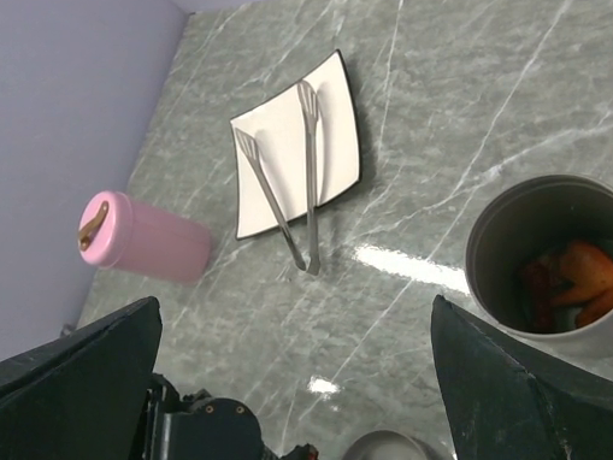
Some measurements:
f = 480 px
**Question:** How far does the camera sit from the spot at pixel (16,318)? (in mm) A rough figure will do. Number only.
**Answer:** 903

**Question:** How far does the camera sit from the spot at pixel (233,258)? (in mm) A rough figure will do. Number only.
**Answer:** 706

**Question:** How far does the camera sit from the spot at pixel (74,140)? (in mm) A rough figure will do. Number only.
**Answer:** 923

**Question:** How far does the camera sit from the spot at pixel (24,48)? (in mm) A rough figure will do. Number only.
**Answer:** 839

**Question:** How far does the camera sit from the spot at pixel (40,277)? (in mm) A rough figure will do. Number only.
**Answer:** 920

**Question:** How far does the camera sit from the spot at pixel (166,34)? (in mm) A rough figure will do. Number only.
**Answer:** 1018

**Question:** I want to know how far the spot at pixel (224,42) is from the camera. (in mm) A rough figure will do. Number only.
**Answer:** 893

